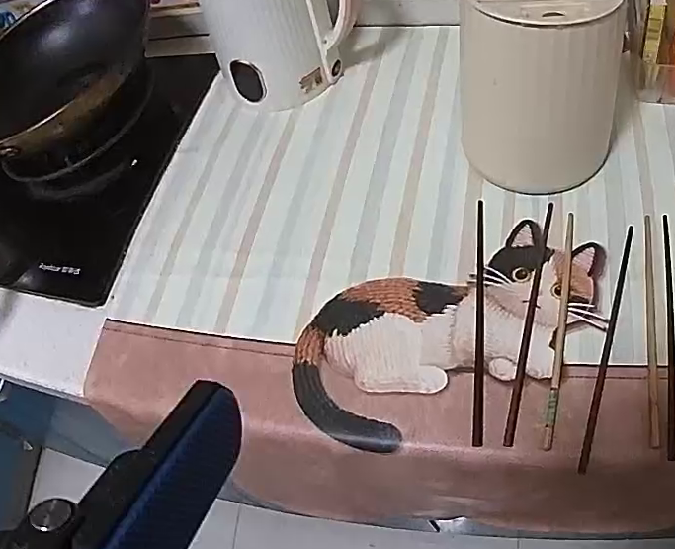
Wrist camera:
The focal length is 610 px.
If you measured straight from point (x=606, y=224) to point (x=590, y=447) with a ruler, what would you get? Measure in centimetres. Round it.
Close to 22 centimetres.

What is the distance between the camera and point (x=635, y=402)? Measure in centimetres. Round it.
It's roughly 43 centimetres from the lens.

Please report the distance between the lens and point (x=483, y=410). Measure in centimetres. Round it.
The depth is 46 centimetres.

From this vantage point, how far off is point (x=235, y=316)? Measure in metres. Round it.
That's 0.57 metres.

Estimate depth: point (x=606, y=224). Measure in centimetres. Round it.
I'd say 53 centimetres.

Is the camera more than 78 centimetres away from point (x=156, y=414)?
no

